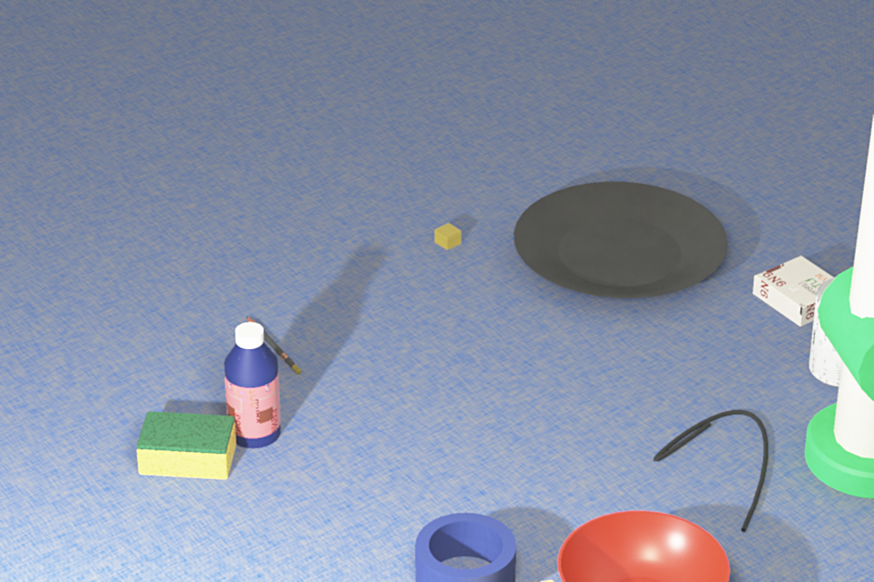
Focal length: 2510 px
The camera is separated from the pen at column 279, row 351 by 9.5 feet.
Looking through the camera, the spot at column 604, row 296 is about 9.7 feet away.
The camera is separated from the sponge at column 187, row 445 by 8.9 feet.
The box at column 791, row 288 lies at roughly 9.8 feet from the camera.
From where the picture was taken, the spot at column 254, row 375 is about 8.9 feet away.
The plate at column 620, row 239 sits 10.2 feet from the camera.
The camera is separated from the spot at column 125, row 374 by 9.5 feet.
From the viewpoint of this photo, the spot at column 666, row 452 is 9.0 feet away.
